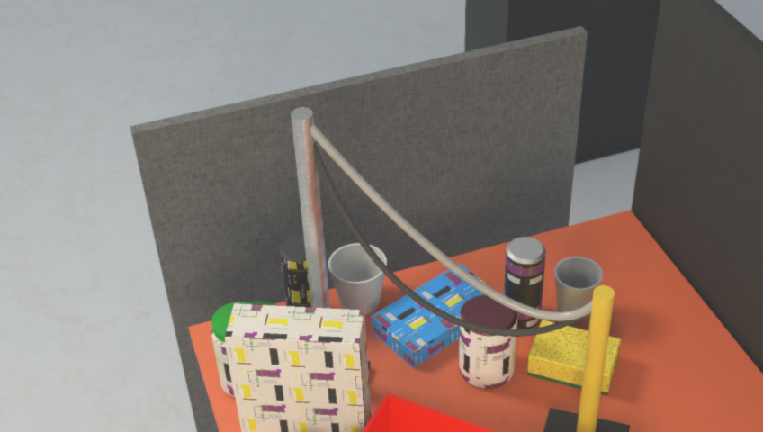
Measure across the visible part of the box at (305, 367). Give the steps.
Physical span ~ 16.3 cm
Endpoints: (230, 367), (367, 367)
Span in pixels = 367 - 230 = 137 px
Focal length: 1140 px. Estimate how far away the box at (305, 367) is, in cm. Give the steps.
Depth = focal length * physical span / span in pixels = 1140 * 16.3 / 137 = 135.6 cm
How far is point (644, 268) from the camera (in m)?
1.679
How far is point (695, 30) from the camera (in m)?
1.488
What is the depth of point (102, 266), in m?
2.843
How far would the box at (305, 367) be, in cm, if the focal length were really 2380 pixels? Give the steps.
Depth = focal length * physical span / span in pixels = 2380 * 16.3 / 137 = 283.2 cm
